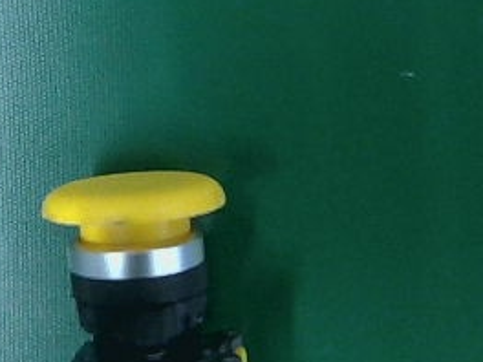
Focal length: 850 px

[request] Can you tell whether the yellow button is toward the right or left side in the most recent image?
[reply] left
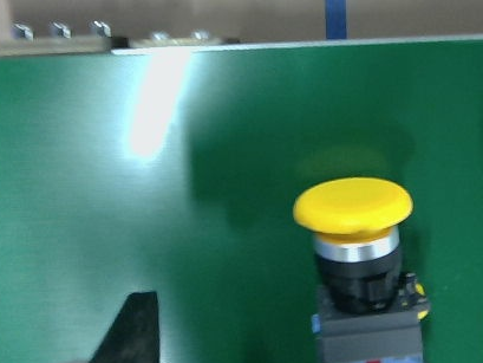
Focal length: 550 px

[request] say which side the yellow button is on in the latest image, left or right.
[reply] right
